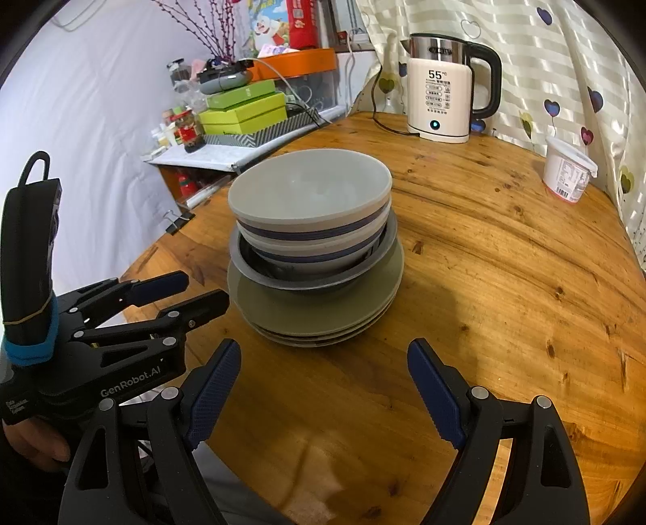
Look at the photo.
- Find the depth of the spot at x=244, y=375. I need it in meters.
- ~0.178 m
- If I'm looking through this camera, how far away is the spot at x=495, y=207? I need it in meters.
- ~0.264 m
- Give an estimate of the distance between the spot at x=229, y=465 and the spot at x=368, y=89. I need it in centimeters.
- ~75.1 cm
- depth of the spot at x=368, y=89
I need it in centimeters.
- ~50.9 cm
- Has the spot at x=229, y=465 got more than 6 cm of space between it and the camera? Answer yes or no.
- Yes
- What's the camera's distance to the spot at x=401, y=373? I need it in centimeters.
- ~16.3 cm
